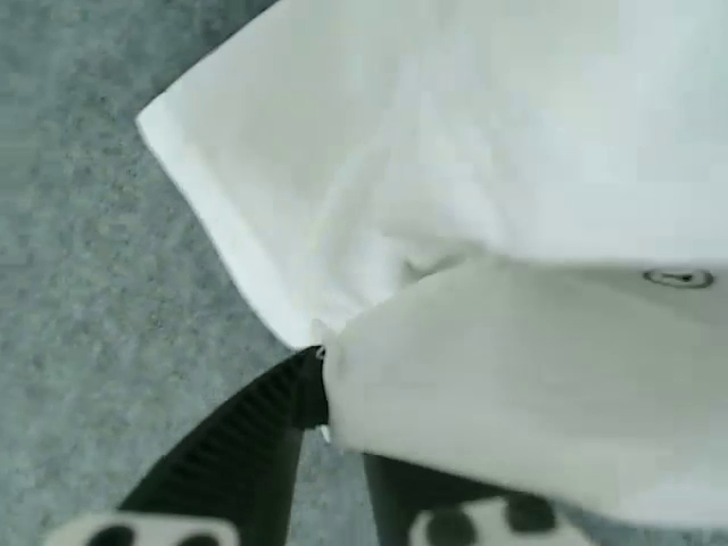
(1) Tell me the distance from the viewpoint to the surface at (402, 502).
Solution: approx. 8.6 cm
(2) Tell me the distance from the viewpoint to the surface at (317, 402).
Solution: approx. 12.0 cm
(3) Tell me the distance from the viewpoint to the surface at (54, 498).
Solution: approx. 23.0 cm
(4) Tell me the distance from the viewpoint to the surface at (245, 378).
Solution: approx. 20.5 cm
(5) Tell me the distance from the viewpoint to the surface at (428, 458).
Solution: approx. 9.7 cm
